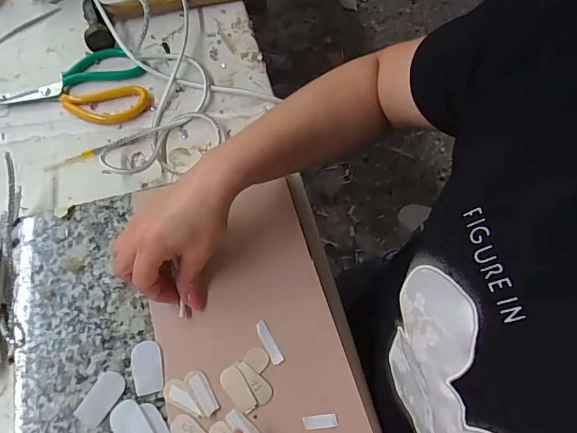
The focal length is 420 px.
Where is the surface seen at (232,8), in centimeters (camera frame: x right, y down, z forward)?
(-7.9, -29.2, 58.9)

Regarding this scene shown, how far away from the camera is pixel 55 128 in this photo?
1.604ft

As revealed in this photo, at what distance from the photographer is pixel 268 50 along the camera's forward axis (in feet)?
5.079

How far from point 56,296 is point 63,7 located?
42.6 cm

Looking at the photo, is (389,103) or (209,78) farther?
(209,78)

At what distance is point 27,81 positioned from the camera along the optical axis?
52.0 centimetres

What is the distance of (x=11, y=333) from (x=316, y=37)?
5.076 feet

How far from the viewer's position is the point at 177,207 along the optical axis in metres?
0.329

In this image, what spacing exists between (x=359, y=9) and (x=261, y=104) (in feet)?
4.620

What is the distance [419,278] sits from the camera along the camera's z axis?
10.61 inches

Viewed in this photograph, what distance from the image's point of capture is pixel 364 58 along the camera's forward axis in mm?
408

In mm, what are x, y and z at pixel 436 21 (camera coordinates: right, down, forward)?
(599, -794, 1733)

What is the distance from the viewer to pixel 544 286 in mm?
214

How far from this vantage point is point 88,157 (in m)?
0.470

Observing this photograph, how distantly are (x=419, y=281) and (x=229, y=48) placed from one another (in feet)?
1.396

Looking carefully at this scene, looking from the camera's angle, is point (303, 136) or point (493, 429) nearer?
point (493, 429)

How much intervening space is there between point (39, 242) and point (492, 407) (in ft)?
1.316

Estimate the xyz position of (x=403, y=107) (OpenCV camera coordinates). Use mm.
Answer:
(101, -96, 374)

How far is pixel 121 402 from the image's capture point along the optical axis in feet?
1.131

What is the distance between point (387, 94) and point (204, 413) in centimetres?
31.5

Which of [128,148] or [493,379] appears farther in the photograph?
[128,148]

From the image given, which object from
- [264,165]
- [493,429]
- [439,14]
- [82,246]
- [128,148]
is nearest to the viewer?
[493,429]

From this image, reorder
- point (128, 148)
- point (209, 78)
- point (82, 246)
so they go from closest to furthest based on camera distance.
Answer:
1. point (82, 246)
2. point (128, 148)
3. point (209, 78)
